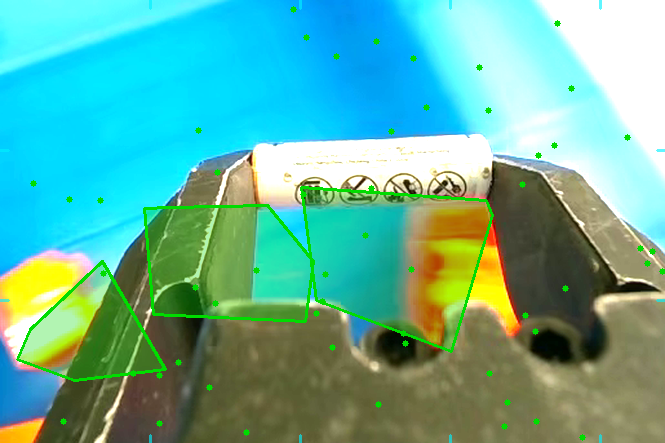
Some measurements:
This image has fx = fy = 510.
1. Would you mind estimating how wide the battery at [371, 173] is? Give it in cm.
1.3 centimeters
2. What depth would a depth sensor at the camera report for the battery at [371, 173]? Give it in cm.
10.0 centimeters
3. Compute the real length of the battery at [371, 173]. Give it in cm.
4.6 centimeters
